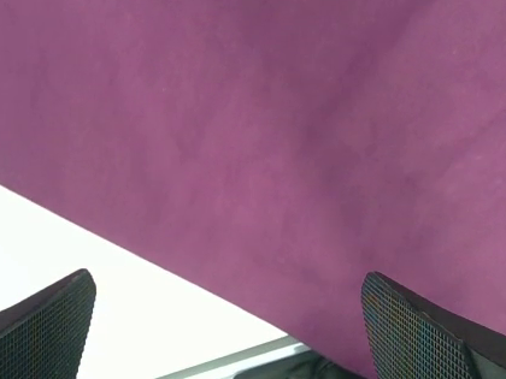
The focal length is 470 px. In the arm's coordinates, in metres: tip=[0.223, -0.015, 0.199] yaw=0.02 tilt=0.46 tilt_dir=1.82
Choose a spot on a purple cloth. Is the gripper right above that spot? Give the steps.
Purple cloth: at (286, 108)
Going straight down, the gripper lands at: (262, 130)
Gap right in the image ≈ 0.016 m
Gap up in the image ≈ 0.016 m
Image right, in the arm's axes = (cos(yaw), sin(yaw)) = (cos(0.02), sin(0.02)) = (1.000, 0.020)
Image up, in the arm's axes = (-sin(yaw), cos(yaw)) = (-0.020, 1.000)
Move = gap right · image right + gap up · image up = 0.016 · (1.000, 0.020) + 0.016 · (-0.020, 1.000) = (0.016, 0.016) m
New position = tip + move = (0.223, -0.015) + (0.016, 0.016) = (0.239, 0.001) m
Length of the move = √(0.016² + 0.016²) = 0.023 m
Lined up (within 0.02 m)? 0.023 ≥ 0.02, so no
